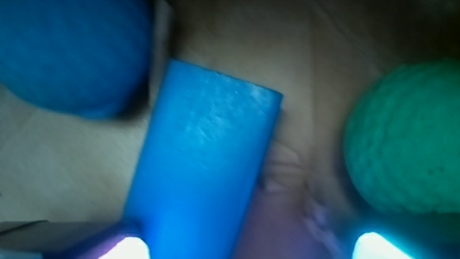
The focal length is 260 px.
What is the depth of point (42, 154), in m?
0.11
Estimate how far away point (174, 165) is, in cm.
8.9
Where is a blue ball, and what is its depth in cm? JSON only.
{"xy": [72, 32], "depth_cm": 7.7}
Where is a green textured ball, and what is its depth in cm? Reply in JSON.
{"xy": [427, 139], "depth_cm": 7.8}
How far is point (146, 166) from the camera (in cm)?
9.0
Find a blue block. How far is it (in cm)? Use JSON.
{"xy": [202, 192], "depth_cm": 8.8}
